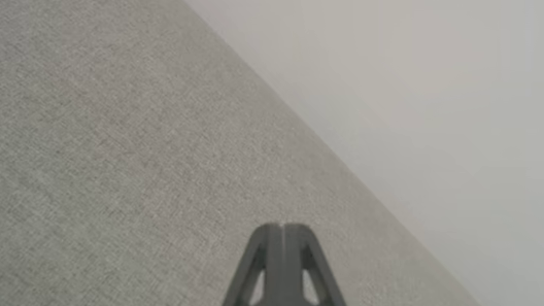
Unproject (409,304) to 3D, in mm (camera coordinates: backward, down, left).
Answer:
(-371, 113, -102)

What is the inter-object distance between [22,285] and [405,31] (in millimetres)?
487

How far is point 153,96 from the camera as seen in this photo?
0.317 metres

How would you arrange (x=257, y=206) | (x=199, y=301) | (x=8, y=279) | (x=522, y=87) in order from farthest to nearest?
(x=522, y=87), (x=257, y=206), (x=199, y=301), (x=8, y=279)

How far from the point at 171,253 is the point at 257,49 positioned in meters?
0.394

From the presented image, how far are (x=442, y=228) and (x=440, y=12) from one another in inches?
12.06

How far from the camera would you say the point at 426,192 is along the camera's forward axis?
67.6cm

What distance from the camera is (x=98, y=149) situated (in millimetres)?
257

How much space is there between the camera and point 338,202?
15.59 inches

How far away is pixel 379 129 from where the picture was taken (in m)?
0.637

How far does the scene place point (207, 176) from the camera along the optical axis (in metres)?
0.304

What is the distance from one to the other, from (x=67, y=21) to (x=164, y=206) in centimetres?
13.3

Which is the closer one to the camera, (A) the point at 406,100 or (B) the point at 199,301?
(B) the point at 199,301

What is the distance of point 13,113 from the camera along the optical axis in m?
0.234

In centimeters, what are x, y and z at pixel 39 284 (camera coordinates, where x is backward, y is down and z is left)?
(-19.6, 5.1, 8.9)

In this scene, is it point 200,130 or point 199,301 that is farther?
point 200,130

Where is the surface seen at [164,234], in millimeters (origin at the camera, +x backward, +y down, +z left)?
(-254, 41, 54)

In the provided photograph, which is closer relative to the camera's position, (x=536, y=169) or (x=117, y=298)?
(x=117, y=298)

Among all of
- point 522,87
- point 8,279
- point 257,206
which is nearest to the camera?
point 8,279

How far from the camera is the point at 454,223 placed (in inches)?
27.38

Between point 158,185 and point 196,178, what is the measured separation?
1.15 inches

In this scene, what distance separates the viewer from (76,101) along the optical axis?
0.267 metres

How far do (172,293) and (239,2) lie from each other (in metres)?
0.415
